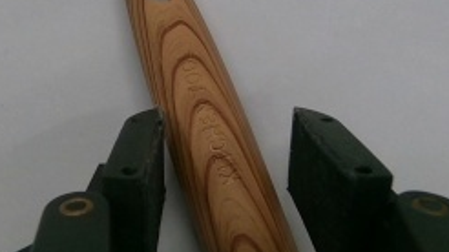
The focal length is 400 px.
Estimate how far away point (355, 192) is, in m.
0.069
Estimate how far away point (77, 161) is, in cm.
11.7
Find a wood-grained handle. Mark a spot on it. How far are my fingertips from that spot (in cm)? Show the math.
Where the fingertips would meet: pixel (220, 145), depth ≈ 11.4 cm
Wood-grained handle: pixel (225, 179), depth ≈ 9.7 cm
Forward = object depth − fingertip depth = 9.7 − 11.4 = -1.7 cm
Right of the fingertips ≈ 0.0 cm
Down from the fingertips ≈ 0.7 cm
Distance = √(forward² + right² + down²) = √((-1.7)² + 0.0² + 0.7²) = 1.8 cm
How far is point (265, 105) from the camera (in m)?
0.124
